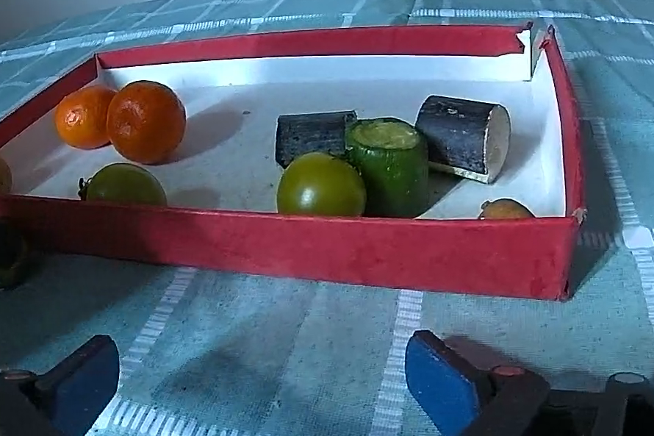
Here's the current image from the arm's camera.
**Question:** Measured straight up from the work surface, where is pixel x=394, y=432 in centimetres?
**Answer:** 0.0

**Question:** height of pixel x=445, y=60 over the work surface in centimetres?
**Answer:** 1.7

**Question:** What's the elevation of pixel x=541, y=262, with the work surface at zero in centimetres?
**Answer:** 1.9

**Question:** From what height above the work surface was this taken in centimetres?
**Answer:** 13.6

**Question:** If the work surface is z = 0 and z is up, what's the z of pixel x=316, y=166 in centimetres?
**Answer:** 3.3

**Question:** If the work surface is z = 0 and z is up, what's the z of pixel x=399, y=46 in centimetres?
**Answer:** 2.4

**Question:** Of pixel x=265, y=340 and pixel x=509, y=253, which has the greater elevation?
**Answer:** pixel x=509, y=253

